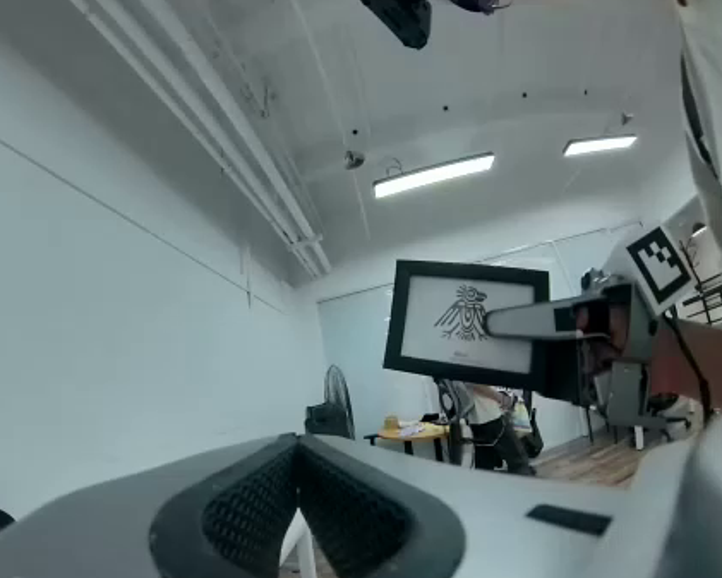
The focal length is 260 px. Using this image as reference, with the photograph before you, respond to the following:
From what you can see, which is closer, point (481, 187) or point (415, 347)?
point (415, 347)

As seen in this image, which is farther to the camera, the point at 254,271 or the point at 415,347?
the point at 254,271

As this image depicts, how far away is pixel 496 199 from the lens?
376.6 centimetres

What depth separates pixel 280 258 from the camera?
3.387 meters

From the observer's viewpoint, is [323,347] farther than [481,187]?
No

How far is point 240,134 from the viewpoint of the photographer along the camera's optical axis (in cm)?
135.2

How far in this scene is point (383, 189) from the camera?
249.1cm

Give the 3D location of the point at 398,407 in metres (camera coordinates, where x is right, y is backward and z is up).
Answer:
(0.497, -3.017, -1.418)

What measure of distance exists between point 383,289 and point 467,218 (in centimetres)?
161.5

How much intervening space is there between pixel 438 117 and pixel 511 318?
11.449 ft

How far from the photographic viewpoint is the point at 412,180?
2466 mm

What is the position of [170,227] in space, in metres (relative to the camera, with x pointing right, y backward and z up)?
(-1.128, -1.275, 0.400)

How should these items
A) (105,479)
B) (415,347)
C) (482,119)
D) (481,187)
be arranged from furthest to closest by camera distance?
(481,187)
(482,119)
(105,479)
(415,347)

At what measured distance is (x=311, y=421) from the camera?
2645 mm

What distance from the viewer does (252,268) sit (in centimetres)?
238.9

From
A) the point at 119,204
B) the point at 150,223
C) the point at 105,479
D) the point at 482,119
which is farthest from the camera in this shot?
the point at 482,119

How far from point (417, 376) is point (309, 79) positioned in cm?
342.9

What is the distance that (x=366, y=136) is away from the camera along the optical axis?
2.909m

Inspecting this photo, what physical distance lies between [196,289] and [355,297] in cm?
230.5

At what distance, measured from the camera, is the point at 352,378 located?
317.3 centimetres

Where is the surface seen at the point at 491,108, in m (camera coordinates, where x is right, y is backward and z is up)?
(1.721, -2.884, 2.219)

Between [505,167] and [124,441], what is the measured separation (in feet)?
16.301

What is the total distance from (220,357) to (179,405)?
1.625 ft
